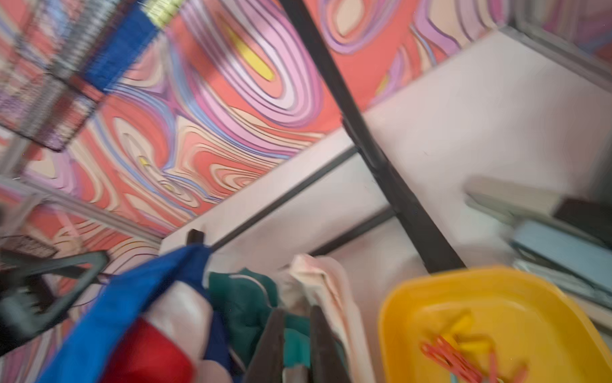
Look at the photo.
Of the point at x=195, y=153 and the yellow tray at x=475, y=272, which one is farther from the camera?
the point at x=195, y=153
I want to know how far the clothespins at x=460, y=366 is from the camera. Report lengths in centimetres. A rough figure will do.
23 centimetres
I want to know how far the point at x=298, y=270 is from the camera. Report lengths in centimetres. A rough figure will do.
25 centimetres
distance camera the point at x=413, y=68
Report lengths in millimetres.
512 millimetres
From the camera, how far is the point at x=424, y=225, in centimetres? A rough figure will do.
31 centimetres
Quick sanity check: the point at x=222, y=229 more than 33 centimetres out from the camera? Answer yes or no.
yes
